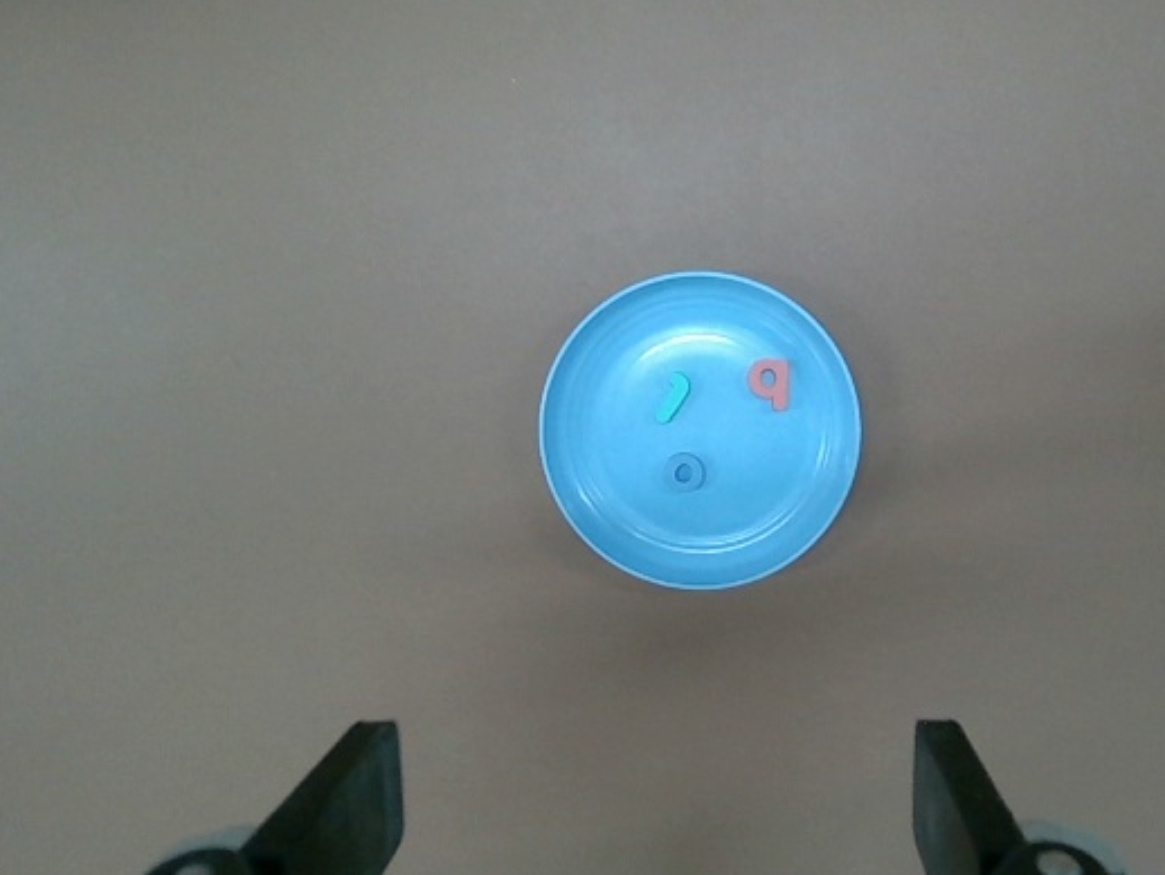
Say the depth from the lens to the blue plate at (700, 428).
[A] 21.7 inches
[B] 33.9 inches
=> [A] 21.7 inches
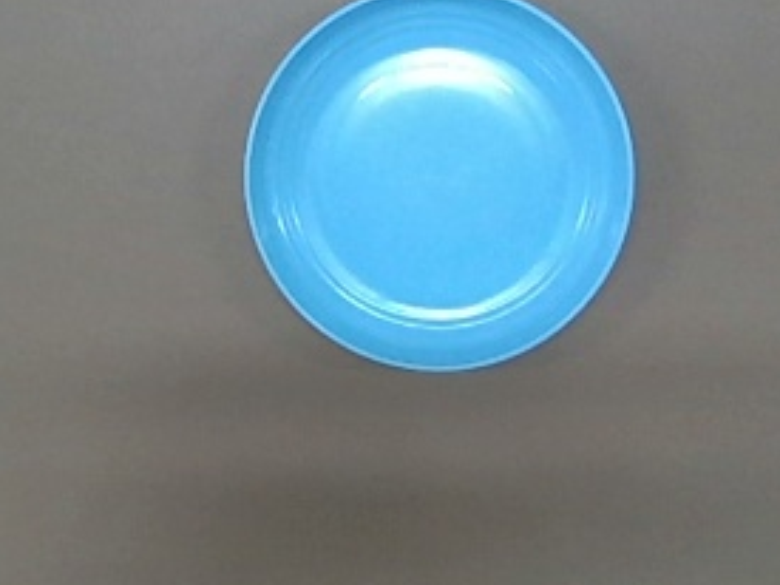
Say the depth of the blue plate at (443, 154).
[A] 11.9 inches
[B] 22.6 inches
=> [B] 22.6 inches
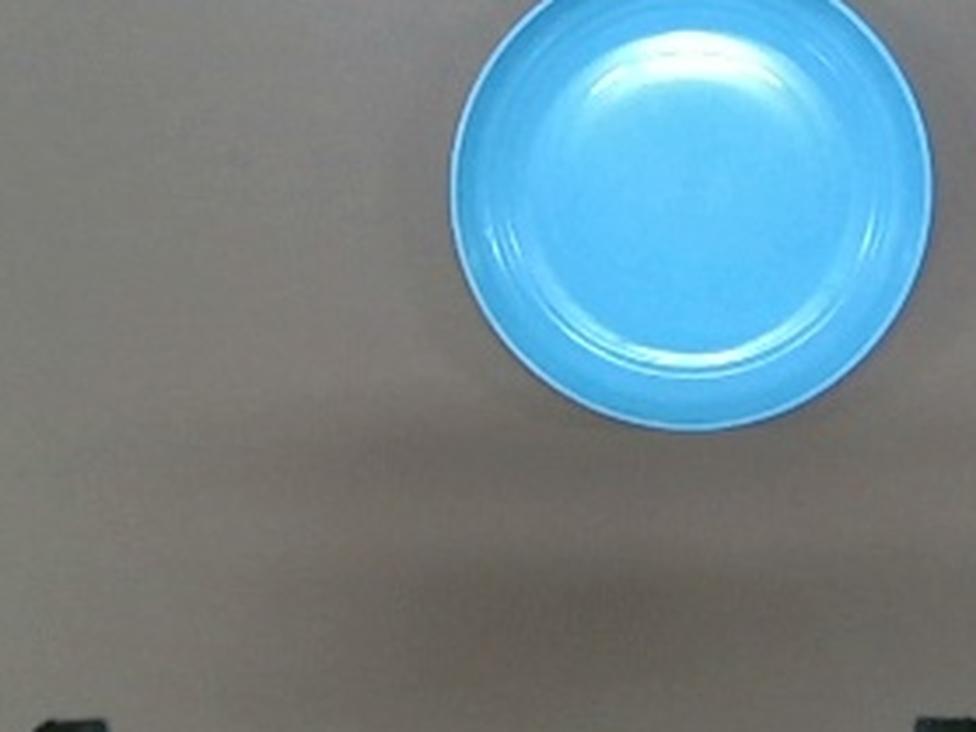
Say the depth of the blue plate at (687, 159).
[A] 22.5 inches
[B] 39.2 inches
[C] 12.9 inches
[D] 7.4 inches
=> [A] 22.5 inches
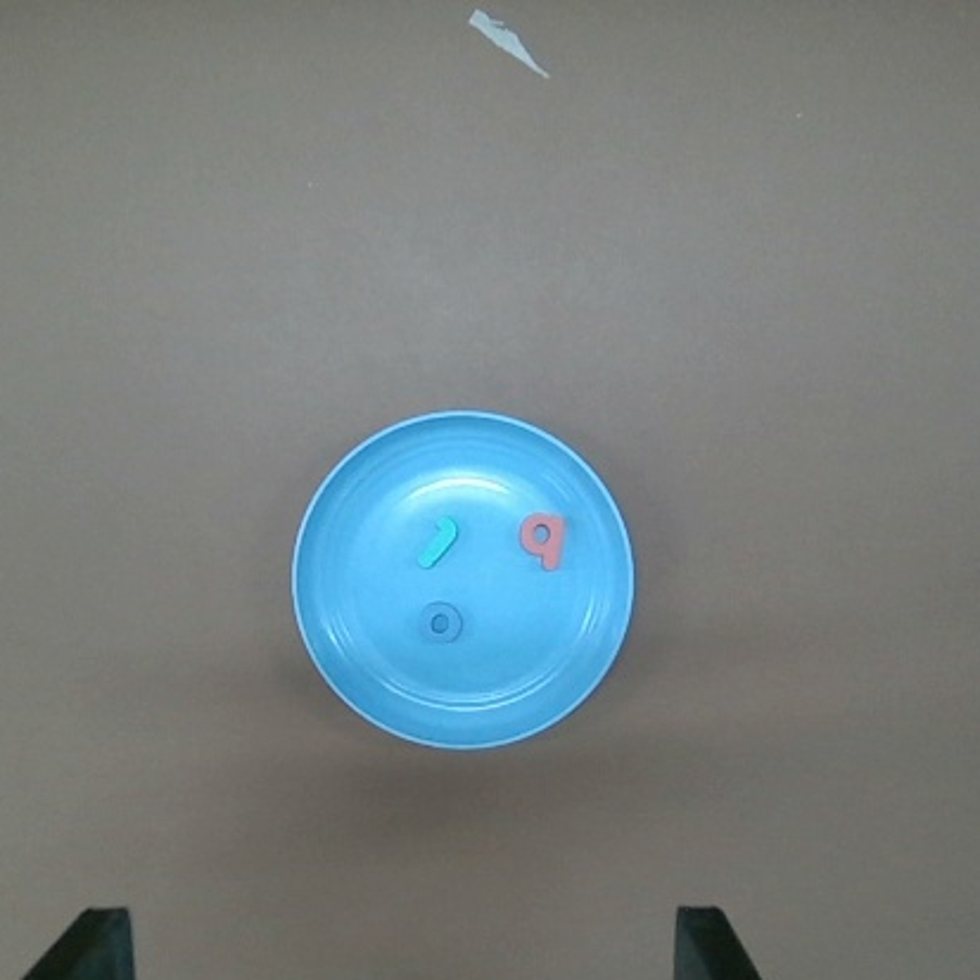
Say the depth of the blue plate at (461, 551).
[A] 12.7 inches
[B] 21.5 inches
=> [B] 21.5 inches
